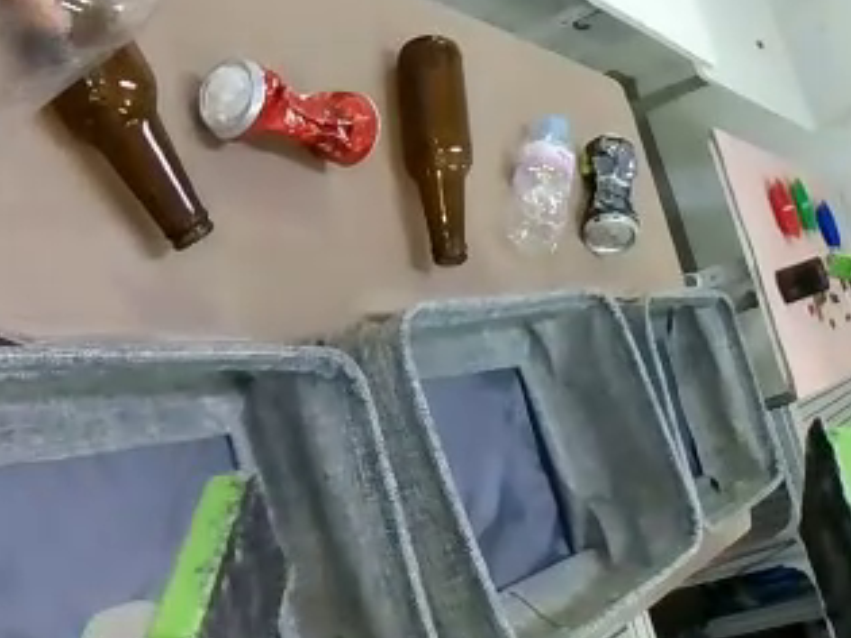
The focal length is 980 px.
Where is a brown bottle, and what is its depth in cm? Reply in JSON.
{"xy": [430, 66], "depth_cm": 77.2}
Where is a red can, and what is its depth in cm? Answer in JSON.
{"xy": [244, 98], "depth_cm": 56.9}
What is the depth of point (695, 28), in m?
1.735
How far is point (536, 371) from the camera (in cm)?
79.3
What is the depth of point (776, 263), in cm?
209.7
